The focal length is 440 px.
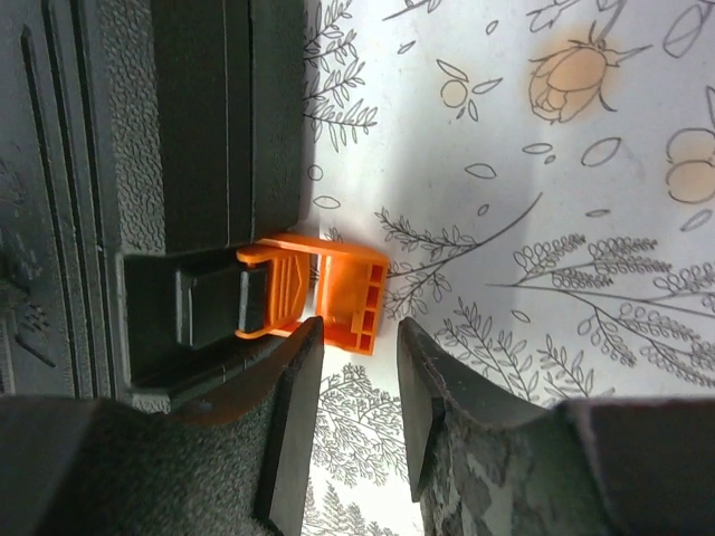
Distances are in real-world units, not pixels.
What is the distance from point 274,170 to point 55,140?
0.059 meters

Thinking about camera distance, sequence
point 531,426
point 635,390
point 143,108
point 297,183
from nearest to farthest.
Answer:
point 531,426
point 143,108
point 635,390
point 297,183

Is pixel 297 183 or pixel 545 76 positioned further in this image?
pixel 297 183

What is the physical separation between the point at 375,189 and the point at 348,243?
22 mm

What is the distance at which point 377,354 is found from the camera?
6.37 inches

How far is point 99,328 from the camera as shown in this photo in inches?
5.19

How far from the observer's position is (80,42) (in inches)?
3.97

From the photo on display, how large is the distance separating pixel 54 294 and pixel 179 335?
4.7 centimetres

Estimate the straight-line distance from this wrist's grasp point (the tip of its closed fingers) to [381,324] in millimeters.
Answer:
11

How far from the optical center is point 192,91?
0.106 m

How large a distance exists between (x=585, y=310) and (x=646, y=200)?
0.033 m

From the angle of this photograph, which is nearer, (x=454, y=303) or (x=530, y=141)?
(x=530, y=141)

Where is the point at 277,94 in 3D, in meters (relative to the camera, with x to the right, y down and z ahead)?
(-0.025, -0.054, 0.131)

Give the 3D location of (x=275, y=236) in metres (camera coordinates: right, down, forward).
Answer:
(-0.029, -0.012, 0.147)

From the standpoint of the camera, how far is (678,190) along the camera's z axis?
4.08 inches

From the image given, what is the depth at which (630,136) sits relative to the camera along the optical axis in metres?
0.106

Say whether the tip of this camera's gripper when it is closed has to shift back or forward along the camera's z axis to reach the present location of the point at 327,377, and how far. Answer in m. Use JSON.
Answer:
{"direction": "forward", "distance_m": 0.028}

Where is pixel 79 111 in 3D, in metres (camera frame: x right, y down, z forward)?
(-0.069, -0.040, 0.106)

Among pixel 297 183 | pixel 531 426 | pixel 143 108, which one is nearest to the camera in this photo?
pixel 531 426

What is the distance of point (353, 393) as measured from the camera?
0.566 feet

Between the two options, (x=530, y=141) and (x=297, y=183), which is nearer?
(x=530, y=141)

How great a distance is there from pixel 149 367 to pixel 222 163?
65 mm

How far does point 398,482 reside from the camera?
0.173 metres

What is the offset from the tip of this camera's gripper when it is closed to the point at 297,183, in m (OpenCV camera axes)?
(-0.021, -0.050, 0.003)

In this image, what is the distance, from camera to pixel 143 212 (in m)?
0.107

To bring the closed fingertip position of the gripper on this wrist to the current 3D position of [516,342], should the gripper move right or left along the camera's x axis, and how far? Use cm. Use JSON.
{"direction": "right", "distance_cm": 4.8}

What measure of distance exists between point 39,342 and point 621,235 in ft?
0.635
